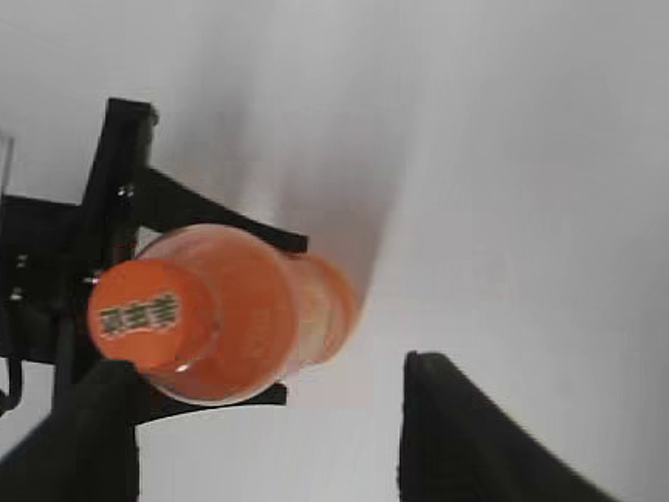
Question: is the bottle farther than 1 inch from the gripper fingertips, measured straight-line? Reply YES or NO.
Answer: YES

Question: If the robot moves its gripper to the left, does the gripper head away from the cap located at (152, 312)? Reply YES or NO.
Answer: NO

